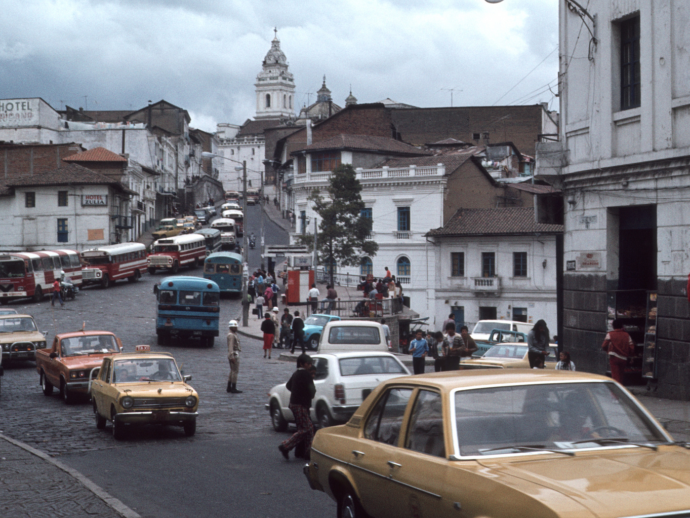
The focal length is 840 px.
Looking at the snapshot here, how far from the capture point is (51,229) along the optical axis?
68071 mm

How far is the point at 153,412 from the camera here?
1443 cm

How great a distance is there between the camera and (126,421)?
14.3m

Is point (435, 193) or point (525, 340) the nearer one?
point (525, 340)

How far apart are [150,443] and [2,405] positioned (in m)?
6.42

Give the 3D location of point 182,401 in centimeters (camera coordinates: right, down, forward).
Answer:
(-285, 249, 1466)

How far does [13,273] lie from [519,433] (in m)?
42.9

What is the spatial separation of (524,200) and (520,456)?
2474 inches

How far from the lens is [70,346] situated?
2014cm

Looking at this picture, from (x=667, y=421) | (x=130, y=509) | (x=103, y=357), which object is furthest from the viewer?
(x=103, y=357)

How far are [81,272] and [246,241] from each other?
11.4 m

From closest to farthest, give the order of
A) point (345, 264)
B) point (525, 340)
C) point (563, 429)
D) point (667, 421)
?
point (563, 429) → point (667, 421) → point (525, 340) → point (345, 264)

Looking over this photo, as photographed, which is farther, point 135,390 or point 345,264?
point 345,264

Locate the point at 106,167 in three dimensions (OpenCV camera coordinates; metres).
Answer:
(-22.02, -8.42, 76.88)

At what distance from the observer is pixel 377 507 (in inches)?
259

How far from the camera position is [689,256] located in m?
15.6

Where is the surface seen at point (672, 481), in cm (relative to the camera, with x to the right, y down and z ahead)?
(192, 130, 496)

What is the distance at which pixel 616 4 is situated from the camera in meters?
17.2

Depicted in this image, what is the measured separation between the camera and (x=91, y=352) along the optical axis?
20.2m

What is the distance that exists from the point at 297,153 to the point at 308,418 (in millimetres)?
59282

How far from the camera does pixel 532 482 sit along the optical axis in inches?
197

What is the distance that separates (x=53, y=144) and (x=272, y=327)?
57659 mm

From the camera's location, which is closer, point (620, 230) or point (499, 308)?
point (620, 230)
